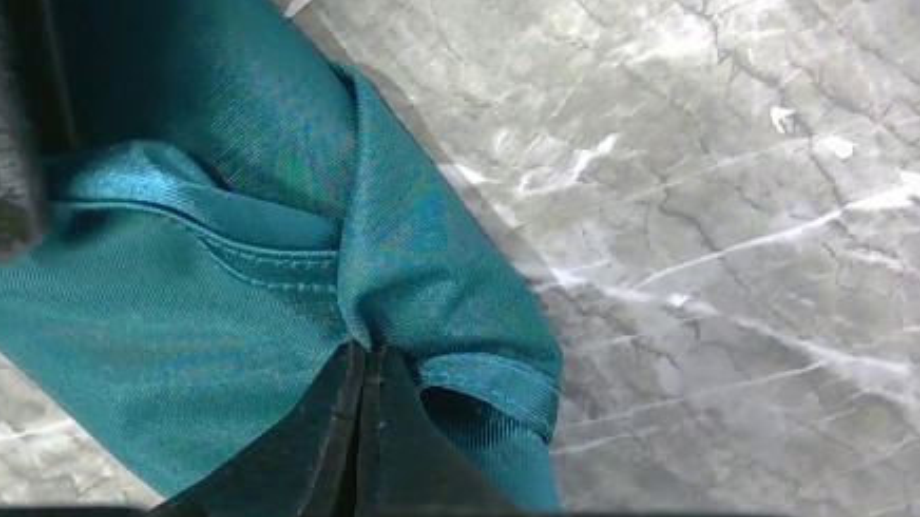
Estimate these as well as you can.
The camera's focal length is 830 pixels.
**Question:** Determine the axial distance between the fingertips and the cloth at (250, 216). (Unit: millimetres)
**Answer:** 15 mm ahead.

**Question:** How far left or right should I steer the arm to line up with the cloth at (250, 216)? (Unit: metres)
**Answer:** That's 0.019 m left.

